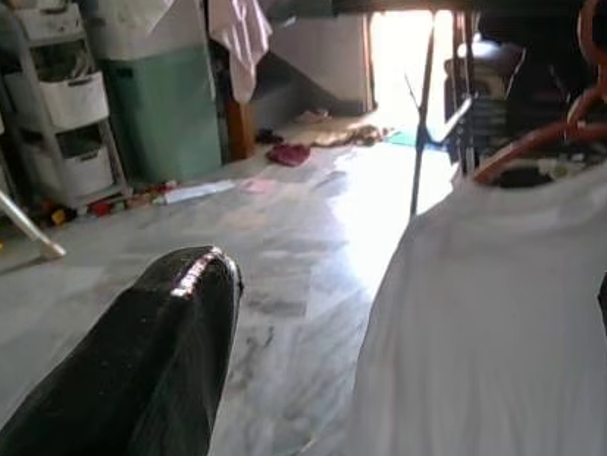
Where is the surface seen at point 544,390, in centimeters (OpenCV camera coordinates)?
(21.8, 14.7, 52.4)

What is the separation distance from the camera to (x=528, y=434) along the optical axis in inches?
21.00

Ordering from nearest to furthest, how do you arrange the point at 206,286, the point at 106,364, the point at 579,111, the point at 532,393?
1. the point at 106,364
2. the point at 206,286
3. the point at 579,111
4. the point at 532,393

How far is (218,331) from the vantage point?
0.091 m

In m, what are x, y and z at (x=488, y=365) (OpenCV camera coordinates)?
(0.160, 0.119, 0.506)

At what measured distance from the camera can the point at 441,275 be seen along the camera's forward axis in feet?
1.557

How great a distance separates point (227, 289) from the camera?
9.7cm

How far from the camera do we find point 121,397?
0.063 meters

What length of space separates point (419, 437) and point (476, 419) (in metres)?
0.054

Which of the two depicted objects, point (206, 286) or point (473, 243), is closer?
point (206, 286)

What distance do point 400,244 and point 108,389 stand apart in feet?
1.368

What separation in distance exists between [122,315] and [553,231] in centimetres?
45.5

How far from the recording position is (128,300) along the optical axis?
0.080 metres

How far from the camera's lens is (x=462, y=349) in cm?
49.7

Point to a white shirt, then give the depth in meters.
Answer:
[534, 386], 0.520 meters

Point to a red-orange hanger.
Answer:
[601,88]

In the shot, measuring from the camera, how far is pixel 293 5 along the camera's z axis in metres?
0.567

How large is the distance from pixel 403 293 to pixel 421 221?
6.1cm

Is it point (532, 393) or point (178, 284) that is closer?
point (178, 284)
